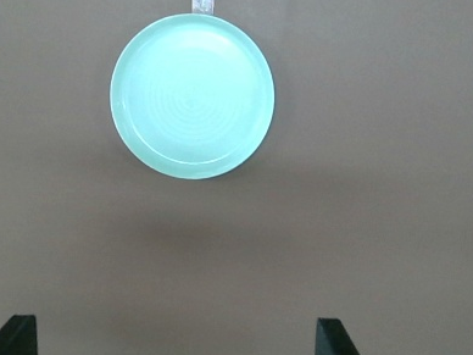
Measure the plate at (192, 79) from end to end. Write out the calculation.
Real span ≈ 18.7 cm
Edge pixels: (192, 14), (192, 178)
Apparent span = 178 - 14 = 164 px
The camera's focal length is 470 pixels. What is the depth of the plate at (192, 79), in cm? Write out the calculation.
Depth = focal length · real span / apparent span = 470 · 18.7 / 164 = 53.6 cm
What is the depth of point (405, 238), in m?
0.563
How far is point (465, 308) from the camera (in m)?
0.574
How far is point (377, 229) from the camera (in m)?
0.563
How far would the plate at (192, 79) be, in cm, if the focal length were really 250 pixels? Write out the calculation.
Depth = focal length · real span / apparent span = 250 · 18.7 / 164 = 28.5 cm
